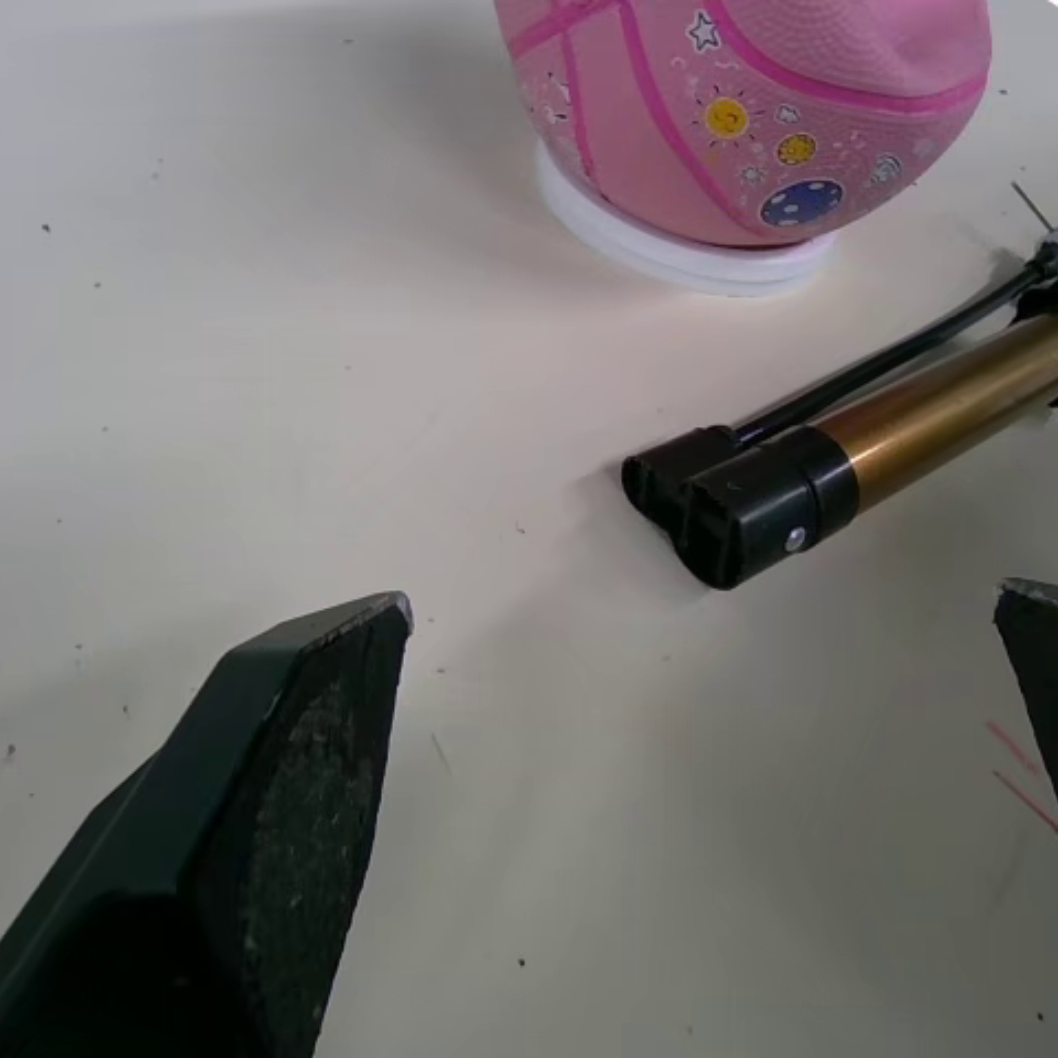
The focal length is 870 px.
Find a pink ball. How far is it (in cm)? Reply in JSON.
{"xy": [737, 122], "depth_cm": 22.4}
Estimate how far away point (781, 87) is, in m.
0.213
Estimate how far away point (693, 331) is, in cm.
27.6
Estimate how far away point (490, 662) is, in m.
0.175
